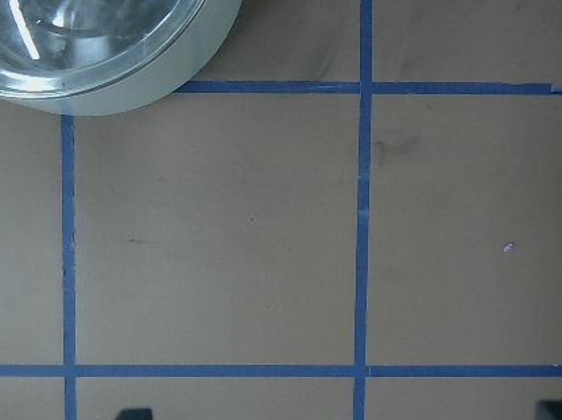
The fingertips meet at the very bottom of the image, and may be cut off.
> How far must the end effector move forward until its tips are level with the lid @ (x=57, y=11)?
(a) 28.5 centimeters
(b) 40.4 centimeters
(a)
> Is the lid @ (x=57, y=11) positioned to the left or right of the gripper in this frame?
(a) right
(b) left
(b)
